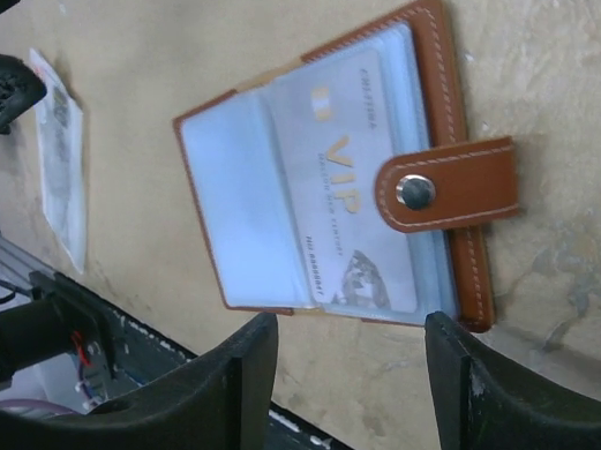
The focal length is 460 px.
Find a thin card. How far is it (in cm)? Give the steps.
Pixel: (328, 105)
Edge pixels: (321, 61), (360, 306)
Size in pixels = √((360 − 321)² + (306 − 61)²) = 248 px
Actual size ≈ 8.8 cm
Depth = focal length × actual size / size in pixels = 460 × 8.8 / 248 = 16.3 cm
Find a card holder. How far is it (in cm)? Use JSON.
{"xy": [468, 177], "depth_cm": 11.9}
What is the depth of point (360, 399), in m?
0.21
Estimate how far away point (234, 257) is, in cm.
22.7
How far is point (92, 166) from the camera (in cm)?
33.6
